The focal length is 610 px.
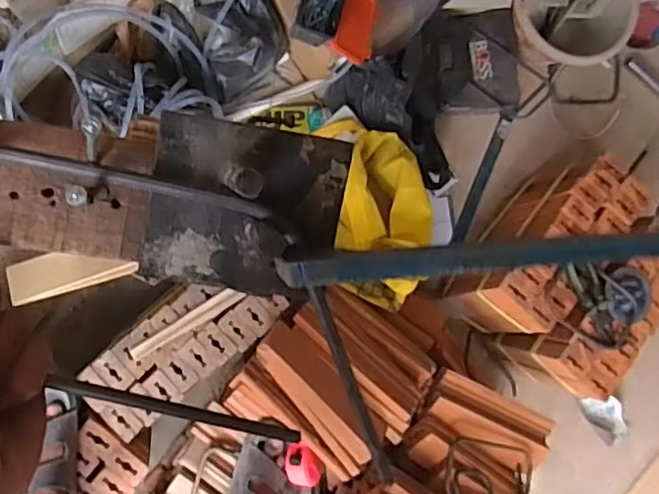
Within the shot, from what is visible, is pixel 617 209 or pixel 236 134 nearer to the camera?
pixel 236 134

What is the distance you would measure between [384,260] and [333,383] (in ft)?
2.505

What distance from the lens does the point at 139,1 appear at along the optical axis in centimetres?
100.9

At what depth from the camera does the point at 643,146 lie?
146.6 centimetres

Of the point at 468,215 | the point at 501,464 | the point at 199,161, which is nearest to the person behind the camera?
the point at 199,161

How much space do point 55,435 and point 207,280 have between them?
0.731 m

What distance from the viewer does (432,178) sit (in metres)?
1.228

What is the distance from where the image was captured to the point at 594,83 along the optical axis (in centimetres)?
145.1

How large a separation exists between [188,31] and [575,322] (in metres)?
0.851

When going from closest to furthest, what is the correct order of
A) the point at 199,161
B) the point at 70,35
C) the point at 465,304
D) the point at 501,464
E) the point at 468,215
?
the point at 199,161 → the point at 70,35 → the point at 501,464 → the point at 465,304 → the point at 468,215

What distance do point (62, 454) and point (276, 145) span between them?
773mm

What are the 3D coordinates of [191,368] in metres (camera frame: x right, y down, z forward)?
(-0.226, 0.196, 0.981)

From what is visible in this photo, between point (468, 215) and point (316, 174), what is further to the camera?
point (468, 215)

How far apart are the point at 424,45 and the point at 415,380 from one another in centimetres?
68.8

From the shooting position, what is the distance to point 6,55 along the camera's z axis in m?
0.859

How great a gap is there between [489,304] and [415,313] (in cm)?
13.2

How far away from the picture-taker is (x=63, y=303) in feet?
3.619

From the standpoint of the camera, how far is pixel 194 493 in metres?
1.011

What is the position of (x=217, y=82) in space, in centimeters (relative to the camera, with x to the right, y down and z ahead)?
(-20.0, -29.2, 105.0)

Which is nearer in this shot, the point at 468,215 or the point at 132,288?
the point at 132,288

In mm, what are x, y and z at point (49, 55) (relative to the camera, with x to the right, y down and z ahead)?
(-469, -321, 953)

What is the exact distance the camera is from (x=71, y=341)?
1125mm

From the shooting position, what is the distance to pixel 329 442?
0.992 metres
